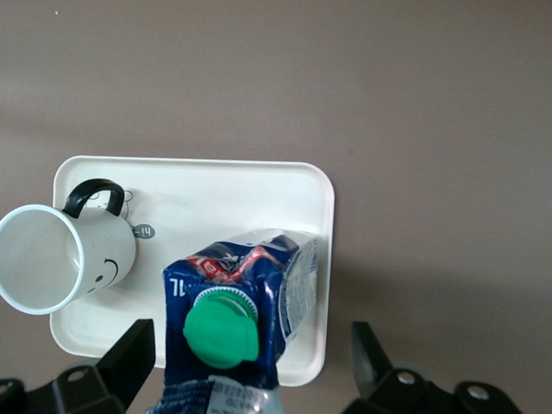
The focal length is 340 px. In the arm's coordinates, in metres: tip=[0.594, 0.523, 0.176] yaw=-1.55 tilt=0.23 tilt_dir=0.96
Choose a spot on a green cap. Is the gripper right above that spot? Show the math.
Green cap: pixel (221, 334)
Going straight down, the gripper lands at: (256, 329)
Error right in the image: about -0.009 m
Error up in the image: about 0.007 m
Image right, in the arm's axes = (cos(yaw), sin(yaw)) = (cos(-1.55), sin(-1.55)) = (0.021, -1.000)
Image up, in the arm's axes = (-sin(yaw), cos(yaw)) = (1.000, 0.021)
Move = error right * image right + error up * image up = -0.009 * (0.021, -1.000) + 0.007 * (1.000, 0.021) = (0.007, 0.009) m
New position = tip + move = (0.594, 0.523) + (0.007, 0.009) = (0.601, 0.532) m
Length of the move = sqrt(0.007^2 + 0.009^2) = 0.011 m
Lined up (within 0.02 m)? 0.011 < 0.02, so yes
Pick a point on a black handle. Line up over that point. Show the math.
Black handle: pixel (87, 189)
Going straight down, the gripper lands at: (256, 329)
Error right in the image: about -0.179 m
Error up in the image: about 0.081 m
Image right, in the arm's axes = (cos(yaw), sin(yaw)) = (cos(-1.55), sin(-1.55)) = (0.021, -1.000)
Image up, in the arm's axes = (-sin(yaw), cos(yaw)) = (1.000, 0.021)
Move = error right * image right + error up * image up = -0.179 * (0.021, -1.000) + 0.081 * (1.000, 0.021) = (0.077, 0.181) m
New position = tip + move = (0.594, 0.523) + (0.077, 0.181) = (0.671, 0.704) m
Length of the move = sqrt(0.077^2 + 0.181^2) = 0.197 m
Lined up to begin with (within 0.02 m)? 0.197 >= 0.02, so no
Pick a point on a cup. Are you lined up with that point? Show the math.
Cup: pixel (89, 262)
Going straight down, the gripper lands at: (256, 329)
Error right in the image: about -0.170 m
Error up in the image: about 0.017 m
Image right, in the arm's axes = (cos(yaw), sin(yaw)) = (cos(-1.55), sin(-1.55)) = (0.021, -1.000)
Image up, in the arm's axes = (-sin(yaw), cos(yaw)) = (1.000, 0.021)
Move = error right * image right + error up * image up = -0.170 * (0.021, -1.000) + 0.017 * (1.000, 0.021) = (0.013, 0.170) m
New position = tip + move = (0.594, 0.523) + (0.013, 0.170) = (0.607, 0.693) m
Length of the move = sqrt(0.013^2 + 0.170^2) = 0.170 m
Lined up (within 0.02 m)? 0.170 >= 0.02, so no
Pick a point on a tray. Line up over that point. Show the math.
Tray: pixel (185, 204)
Going straight down, the gripper lands at: (256, 329)
Error right in the image: about -0.118 m
Error up in the image: about 0.067 m
Image right, in the arm's axes = (cos(yaw), sin(yaw)) = (cos(-1.55), sin(-1.55)) = (0.021, -1.000)
Image up, in the arm's axes = (-sin(yaw), cos(yaw)) = (1.000, 0.021)
Move = error right * image right + error up * image up = -0.118 * (0.021, -1.000) + 0.067 * (1.000, 0.021) = (0.065, 0.119) m
New position = tip + move = (0.594, 0.523) + (0.065, 0.119) = (0.659, 0.642) m
Length of the move = sqrt(0.065^2 + 0.119^2) = 0.136 m
Lined up to begin with (within 0.02 m)? 0.136 >= 0.02, so no
